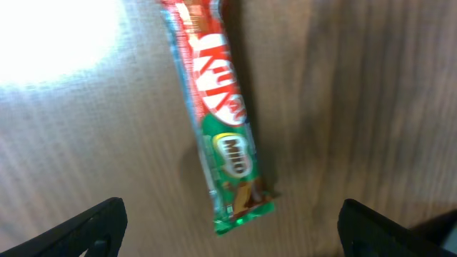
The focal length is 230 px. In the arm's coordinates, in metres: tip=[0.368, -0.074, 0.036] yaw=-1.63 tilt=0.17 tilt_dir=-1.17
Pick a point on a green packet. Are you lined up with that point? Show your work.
Green packet: at (240, 197)
Where the gripper would land: (221, 178)
Gap right in the picture ≈ 0.011 m
Gap up in the picture ≈ -0.013 m
Picture right, in the arm's axes = (cos(yaw), sin(yaw)) = (cos(-1.63), sin(-1.63)) = (-0.059, -0.998)
Picture up, in the arm's axes = (-sin(yaw), cos(yaw)) = (0.998, -0.059)
Move = gap right × picture right + gap up × picture up = 0.011 × (-0.059, -0.998) + (-0.013) × (0.998, -0.059) = (-0.014, -0.010) m
New position = tip + move = (0.368, -0.074) + (-0.014, -0.010) = (0.354, -0.084) m
Length of the move = √((-0.014)² + (-0.010)²) = 0.017 m
Lined up (within 0.02 m)? 0.017 < 0.02, so yes
